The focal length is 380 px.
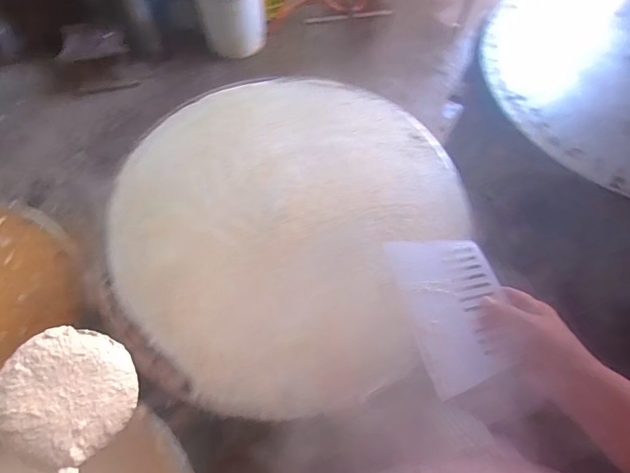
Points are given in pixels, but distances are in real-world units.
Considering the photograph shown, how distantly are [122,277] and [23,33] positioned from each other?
171.6 centimetres

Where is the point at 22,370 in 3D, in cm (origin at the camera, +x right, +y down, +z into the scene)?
(-26.4, 12.1, 33.2)

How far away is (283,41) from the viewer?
1.95 metres

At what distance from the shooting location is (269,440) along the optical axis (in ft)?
1.69

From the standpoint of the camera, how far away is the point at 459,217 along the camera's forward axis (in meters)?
0.66

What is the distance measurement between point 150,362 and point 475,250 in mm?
474

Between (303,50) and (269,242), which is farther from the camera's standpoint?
(303,50)

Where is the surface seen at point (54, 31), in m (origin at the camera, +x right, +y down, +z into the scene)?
(-1.148, -0.900, 1.622)

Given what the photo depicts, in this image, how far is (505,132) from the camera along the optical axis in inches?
31.87

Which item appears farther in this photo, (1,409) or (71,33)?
(71,33)

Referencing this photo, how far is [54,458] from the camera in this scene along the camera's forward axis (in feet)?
1.04

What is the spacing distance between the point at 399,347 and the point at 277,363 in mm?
174

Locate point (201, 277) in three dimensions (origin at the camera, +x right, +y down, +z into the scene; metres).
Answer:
(-0.176, 0.064, 0.580)

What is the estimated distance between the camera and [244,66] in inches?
76.34

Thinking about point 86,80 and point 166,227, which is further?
point 86,80

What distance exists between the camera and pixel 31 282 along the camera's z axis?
2.582 feet

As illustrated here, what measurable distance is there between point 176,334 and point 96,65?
5.362 feet

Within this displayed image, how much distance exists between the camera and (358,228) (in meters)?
0.63

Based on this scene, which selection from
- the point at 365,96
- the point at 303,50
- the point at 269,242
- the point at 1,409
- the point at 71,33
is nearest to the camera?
the point at 1,409

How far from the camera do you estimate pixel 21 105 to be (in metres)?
1.61

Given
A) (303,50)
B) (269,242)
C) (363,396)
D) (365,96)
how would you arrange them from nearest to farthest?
(363,396), (269,242), (365,96), (303,50)

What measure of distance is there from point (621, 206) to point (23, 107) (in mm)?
2088

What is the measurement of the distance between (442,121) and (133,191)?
58.41 inches
